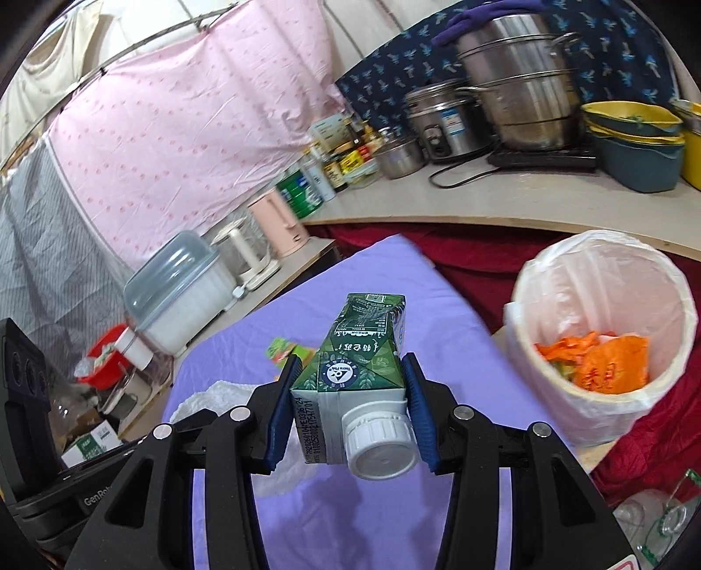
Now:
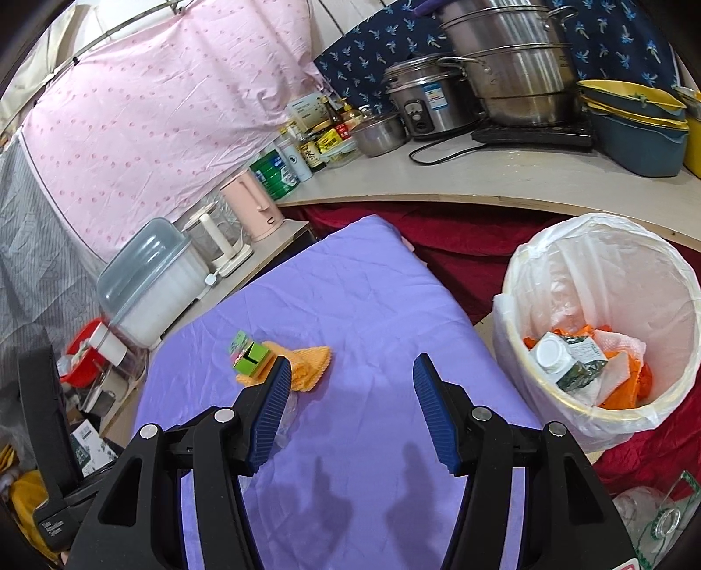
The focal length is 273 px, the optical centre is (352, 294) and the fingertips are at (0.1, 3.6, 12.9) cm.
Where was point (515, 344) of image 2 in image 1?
[525, 345]
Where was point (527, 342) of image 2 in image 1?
[536, 347]
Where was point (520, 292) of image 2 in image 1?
[529, 302]
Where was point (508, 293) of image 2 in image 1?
[517, 301]
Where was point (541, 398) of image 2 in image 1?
[548, 390]
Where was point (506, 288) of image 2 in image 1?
[516, 297]
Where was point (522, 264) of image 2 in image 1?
[530, 277]
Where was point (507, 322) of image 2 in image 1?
[517, 325]
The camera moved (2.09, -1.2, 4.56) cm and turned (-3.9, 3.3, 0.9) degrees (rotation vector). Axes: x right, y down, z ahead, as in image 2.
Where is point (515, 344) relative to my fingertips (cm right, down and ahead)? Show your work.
In image 1: (525, 345)
Lens distortion: large, but it mostly cancels out here
With the camera's turn undone = (525, 345) rotated by (3.9, -3.3, -0.9) degrees = (503, 322)
Shift in y = 322 - 344 = -22 px
Pixels from centre = 322 - 294 = 28 px
Depth = (focal length * move down - pixels from centre * move ahead) / shift = (273 * (-1.2) - 28 * 4.56) / (-22) = (-327.6 - 127.68) / (-22) = -455.28 / (-22) = 20.7 cm
Right of the camera: about 14.4 cm
Down from the camera: about 4.5 cm
Offset = (right, down, depth) - fingertips = (14.4, 4.5, 20.7) - (0.1, 3.6, 12.9) = (14.3, 0.9, 7.8) cm
Would closing now pinch that exact spot? no
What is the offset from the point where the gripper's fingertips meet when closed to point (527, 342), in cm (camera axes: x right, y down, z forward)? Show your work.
In image 1: (536, 347)
Lens distortion: too large to triangulate
Depth by eye: about 28.1 cm
Right of the camera: about 21.6 cm
Down from the camera: about 5.9 cm
Offset = (right, down, depth) - fingertips = (21.6, 5.9, 28.1) - (0.1, 3.6, 12.9) = (21.5, 2.3, 15.2) cm
Would closing now pinch that exact spot? no
